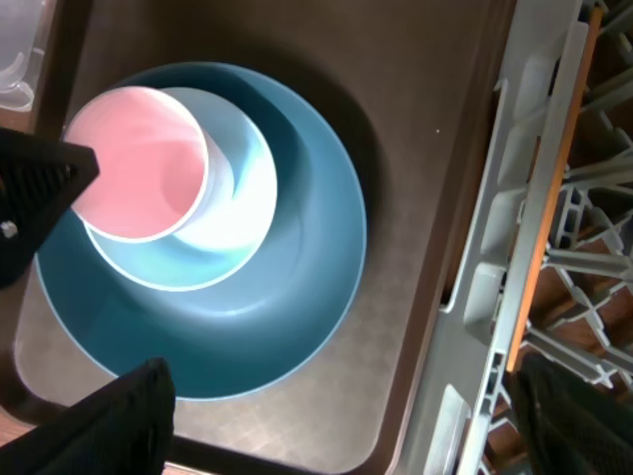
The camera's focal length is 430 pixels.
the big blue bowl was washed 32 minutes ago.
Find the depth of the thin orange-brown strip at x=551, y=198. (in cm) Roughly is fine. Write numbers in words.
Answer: Twenty centimetres
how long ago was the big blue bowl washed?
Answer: 32 minutes ago
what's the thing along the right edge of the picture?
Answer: a grey plastic rack
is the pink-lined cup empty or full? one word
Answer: empty
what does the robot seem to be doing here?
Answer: stacking or unstacking nested dishes
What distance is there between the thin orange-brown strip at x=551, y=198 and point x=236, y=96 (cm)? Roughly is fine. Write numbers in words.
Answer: Nineteen centimetres
